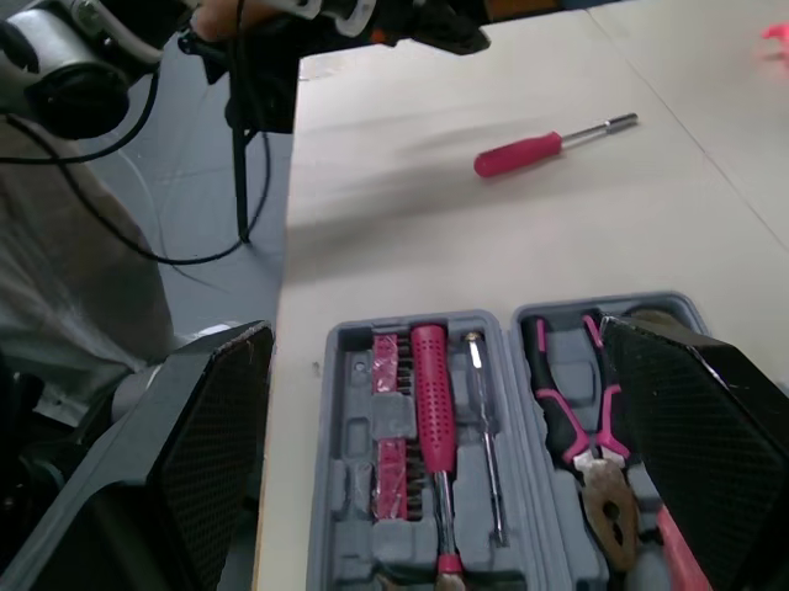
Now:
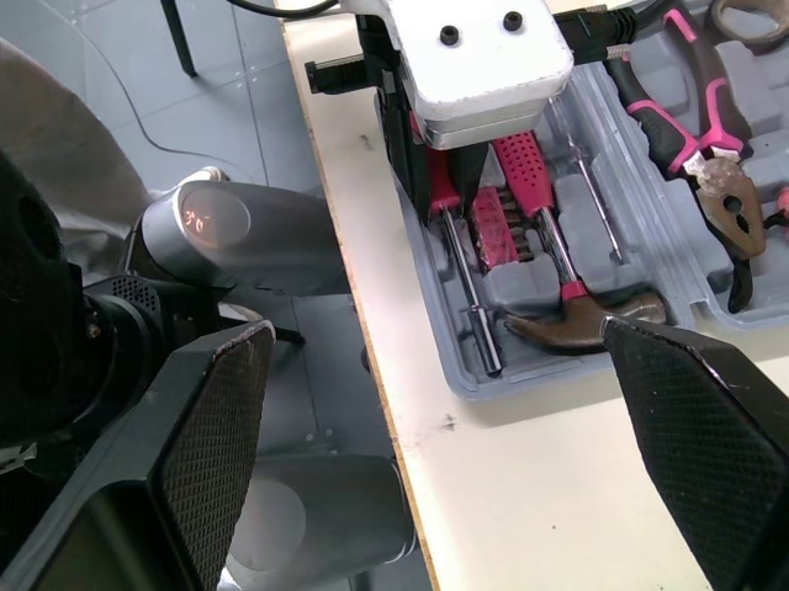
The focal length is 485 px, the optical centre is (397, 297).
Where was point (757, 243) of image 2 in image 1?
[628, 557]
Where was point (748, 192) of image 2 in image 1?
[627, 502]
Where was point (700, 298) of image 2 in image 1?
out of view
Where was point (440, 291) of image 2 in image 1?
[327, 531]
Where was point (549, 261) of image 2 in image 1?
[432, 526]
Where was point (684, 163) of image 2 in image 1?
[575, 457]
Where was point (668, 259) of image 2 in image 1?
[541, 553]
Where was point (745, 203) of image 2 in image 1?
[622, 513]
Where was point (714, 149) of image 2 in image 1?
[603, 450]
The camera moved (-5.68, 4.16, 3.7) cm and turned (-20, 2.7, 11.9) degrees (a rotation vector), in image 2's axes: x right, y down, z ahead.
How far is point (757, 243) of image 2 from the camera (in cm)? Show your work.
In image 1: (628, 557)
Lens distortion: small
Without the rotation = (628, 557) rotated by (20, -2.7, -11.9) degrees = (607, 322)
Shift in x = 607 - 757 = -150 px
Pixels from centre = 607 - 397 = 210 px
Depth = (focal length × move right - pixels from centre × move ahead) / shift = (485 × (-5.68) - 210 × 3.7) / (-150) = (-2754.8 - 777) / (-150) = -3531.8 / (-150) = 23.5 cm
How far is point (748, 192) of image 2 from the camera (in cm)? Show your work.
In image 1: (627, 502)
Lens distortion: small
Without the rotation = (627, 502) rotated by (20, -2.7, -11.9) degrees = (604, 277)
Shift in x = 604 - 748 = -144 px
Pixels from centre = 604 - 397 = 207 px
Depth = (focal length × move right - pixels from centre × move ahead) / shift = (485 × (-5.68) - 207 × 3.7) / (-144) = (-2754.8 - 765.9) / (-144) = -3520.7 / (-144) = 24.4 cm
